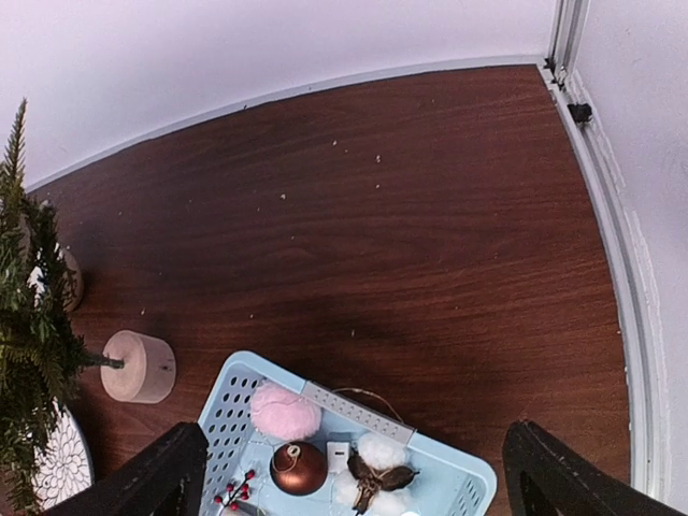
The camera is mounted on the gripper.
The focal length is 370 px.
Does a 40 millimeters forward stroke of the gripper leave the fingertips short of the brown bauble? yes
Direction to move the cotton boll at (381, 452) so it's aligned with the gripper (right/left, image frame)? left
Should the gripper move down or up in the image if it needs to back off from the brown bauble? up
What's the sideways direction that gets the gripper in line with the brown bauble? left
